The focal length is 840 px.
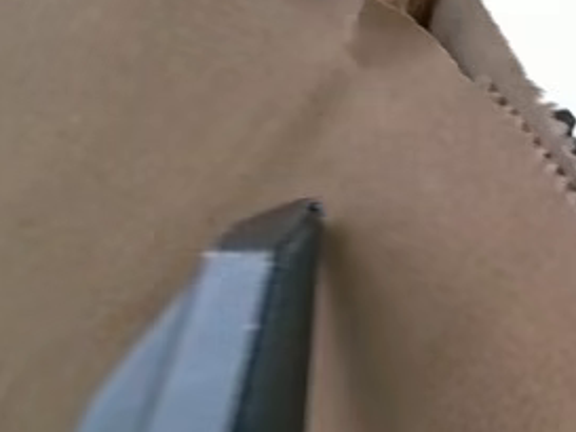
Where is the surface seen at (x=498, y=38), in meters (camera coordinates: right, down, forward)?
(0.025, -0.022, 0.098)

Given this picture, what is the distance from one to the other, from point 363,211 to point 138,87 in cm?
3.8

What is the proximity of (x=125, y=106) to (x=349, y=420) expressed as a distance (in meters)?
0.052

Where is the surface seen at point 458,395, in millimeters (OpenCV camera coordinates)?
(18, 19, 87)

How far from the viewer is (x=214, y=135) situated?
11.0 centimetres

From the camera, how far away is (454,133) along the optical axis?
0.093 meters

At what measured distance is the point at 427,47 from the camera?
0.098m

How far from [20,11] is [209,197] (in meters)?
0.044

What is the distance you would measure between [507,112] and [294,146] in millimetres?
27

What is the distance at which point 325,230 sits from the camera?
0.101m

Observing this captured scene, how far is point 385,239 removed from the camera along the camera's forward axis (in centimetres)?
9.6

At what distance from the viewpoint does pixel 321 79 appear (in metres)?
0.104

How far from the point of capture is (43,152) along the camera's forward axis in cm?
12.3

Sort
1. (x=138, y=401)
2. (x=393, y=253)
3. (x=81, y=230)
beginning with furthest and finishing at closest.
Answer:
(x=81, y=230) → (x=393, y=253) → (x=138, y=401)

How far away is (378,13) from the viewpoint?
0.102m

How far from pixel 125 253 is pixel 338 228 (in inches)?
1.22

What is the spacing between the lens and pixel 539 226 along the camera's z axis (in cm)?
8.3

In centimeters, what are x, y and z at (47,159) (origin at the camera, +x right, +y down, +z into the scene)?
(-3.3, -0.8, 12.3)

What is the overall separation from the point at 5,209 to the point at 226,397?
0.069 m

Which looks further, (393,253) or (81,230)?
(81,230)

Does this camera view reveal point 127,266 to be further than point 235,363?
Yes

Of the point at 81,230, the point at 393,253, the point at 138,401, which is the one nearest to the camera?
the point at 138,401

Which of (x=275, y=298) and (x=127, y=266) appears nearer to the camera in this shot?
(x=275, y=298)
